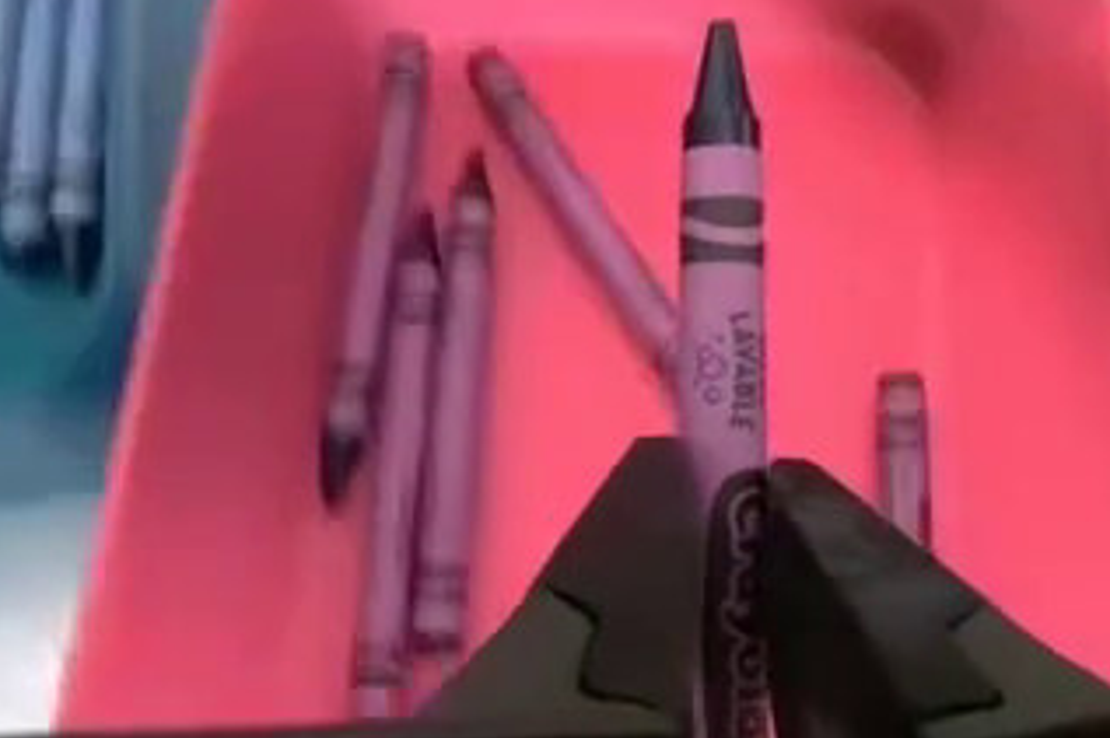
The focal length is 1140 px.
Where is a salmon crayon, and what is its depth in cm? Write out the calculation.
Position in the image: (463, 323)
Edge pixels: (435, 656), (477, 151)
Apparent span = √((477 − 435)² + (656 − 151)²) = 507 px
Actual span ≈ 9.4 cm
Distance from the camera = focal length × actual span / apparent span = 1140 × 9.4 / 507 = 21.1 cm
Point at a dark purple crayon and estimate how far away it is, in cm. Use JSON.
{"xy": [379, 641], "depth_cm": 18.0}
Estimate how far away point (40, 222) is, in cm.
21.6
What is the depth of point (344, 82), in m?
0.212
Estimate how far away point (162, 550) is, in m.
0.141
